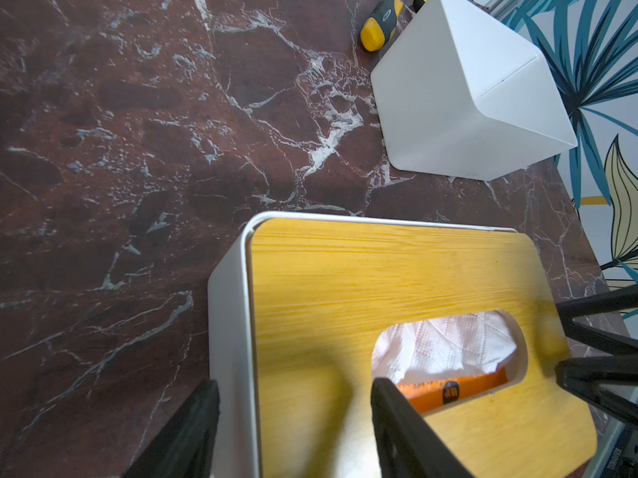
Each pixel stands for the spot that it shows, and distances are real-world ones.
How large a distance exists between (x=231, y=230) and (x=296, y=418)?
133 mm

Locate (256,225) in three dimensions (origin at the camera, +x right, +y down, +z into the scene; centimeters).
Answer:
(-2.5, -0.5, 10.2)

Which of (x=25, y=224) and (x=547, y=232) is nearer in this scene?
(x=25, y=224)

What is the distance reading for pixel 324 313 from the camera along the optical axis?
10.4 cm

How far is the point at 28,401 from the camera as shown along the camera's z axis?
11.6cm

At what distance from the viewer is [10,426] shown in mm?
112

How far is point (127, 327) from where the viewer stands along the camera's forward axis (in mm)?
144

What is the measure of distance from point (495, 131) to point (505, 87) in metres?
0.192

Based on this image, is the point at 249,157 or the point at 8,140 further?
the point at 249,157

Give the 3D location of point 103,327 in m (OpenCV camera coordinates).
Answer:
(-0.121, 0.046, 0.138)

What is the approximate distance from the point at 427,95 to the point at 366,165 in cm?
7.9

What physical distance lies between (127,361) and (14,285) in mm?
67

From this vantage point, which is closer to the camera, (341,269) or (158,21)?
(341,269)

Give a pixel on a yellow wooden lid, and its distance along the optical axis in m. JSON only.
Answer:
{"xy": [347, 281], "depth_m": 0.114}

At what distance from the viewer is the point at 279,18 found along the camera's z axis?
27.1 centimetres

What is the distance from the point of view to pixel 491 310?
159mm

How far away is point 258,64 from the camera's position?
242mm

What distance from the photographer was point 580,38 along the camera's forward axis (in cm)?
57.2
